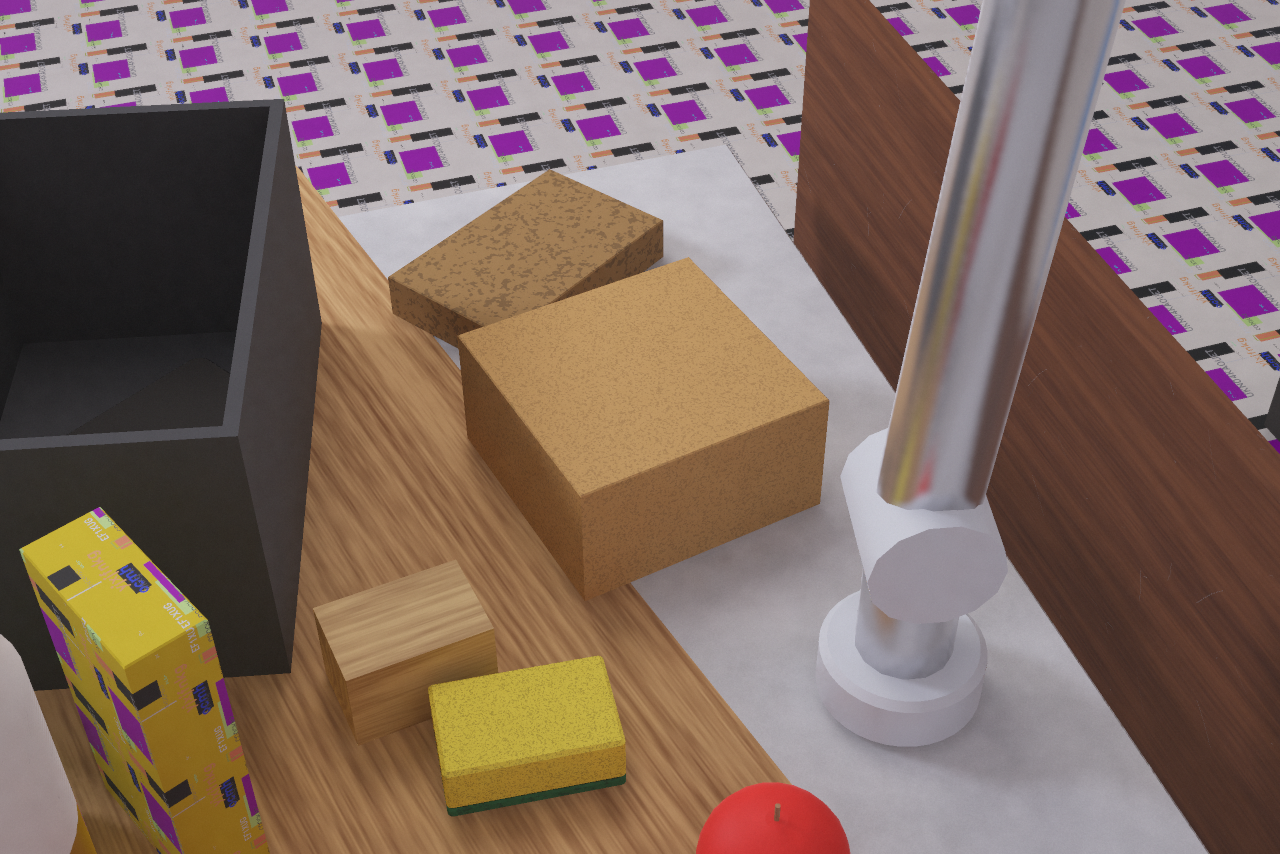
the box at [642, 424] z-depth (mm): 915
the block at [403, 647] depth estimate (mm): 838
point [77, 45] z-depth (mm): 3070
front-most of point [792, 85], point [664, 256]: point [664, 256]
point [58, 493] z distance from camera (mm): 792
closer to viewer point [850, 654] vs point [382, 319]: point [850, 654]
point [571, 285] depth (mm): 1090
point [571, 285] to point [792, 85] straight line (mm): 1955
